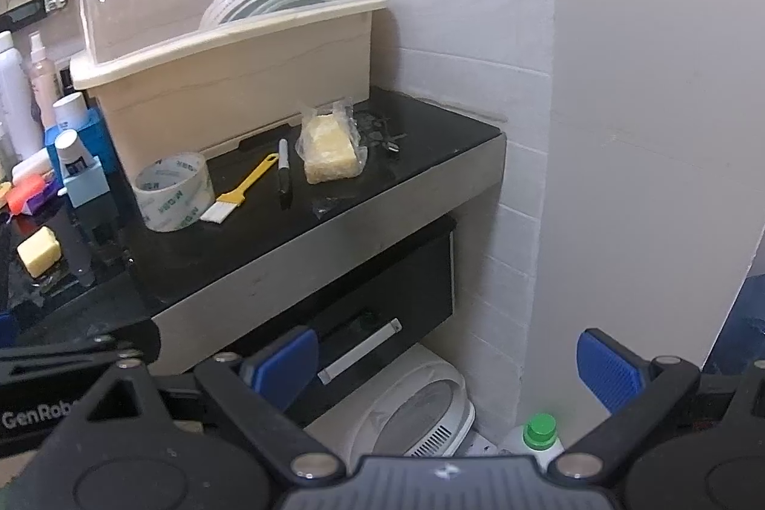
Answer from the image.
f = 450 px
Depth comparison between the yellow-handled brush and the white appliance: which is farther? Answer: white appliance
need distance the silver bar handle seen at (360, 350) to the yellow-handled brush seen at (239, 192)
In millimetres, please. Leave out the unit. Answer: 271
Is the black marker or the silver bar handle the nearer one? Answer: black marker
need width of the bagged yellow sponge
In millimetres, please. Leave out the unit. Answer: 69
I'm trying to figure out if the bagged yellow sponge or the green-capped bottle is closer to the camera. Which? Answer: bagged yellow sponge
